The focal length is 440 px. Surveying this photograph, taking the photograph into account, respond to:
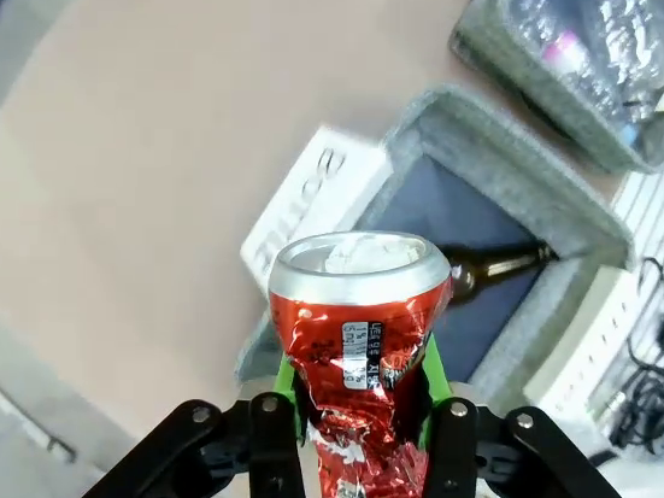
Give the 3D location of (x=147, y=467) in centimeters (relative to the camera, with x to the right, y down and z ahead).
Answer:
(-4.3, 5.1, 8.7)

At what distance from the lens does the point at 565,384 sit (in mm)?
302

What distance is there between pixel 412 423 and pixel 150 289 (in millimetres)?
336

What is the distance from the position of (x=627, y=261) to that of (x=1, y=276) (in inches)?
23.76

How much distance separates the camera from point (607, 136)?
31.3 centimetres

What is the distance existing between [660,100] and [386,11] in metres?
0.30

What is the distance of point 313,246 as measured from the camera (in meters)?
0.12

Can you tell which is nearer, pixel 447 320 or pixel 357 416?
pixel 357 416

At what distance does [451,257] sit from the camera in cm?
36.2

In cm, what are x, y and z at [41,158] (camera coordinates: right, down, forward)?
(-29.6, -9.3, 37.1)

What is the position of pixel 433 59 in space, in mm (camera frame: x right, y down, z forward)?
(96, -179, 381)

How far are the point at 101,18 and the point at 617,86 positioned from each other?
0.55m

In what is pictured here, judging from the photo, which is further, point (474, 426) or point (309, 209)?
point (309, 209)

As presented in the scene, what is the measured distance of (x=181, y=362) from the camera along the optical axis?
0.40 metres

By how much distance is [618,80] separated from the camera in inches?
14.82

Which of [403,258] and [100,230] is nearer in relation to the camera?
[403,258]

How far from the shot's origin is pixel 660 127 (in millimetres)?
337

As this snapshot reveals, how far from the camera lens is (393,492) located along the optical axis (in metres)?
0.12

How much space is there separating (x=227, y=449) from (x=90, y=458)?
66.46 inches

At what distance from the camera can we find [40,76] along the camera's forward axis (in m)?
0.36

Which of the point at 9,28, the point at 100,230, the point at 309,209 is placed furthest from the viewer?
the point at 9,28

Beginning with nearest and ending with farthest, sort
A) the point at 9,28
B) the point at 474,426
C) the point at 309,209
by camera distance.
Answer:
the point at 474,426 < the point at 309,209 < the point at 9,28

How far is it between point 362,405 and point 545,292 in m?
0.34
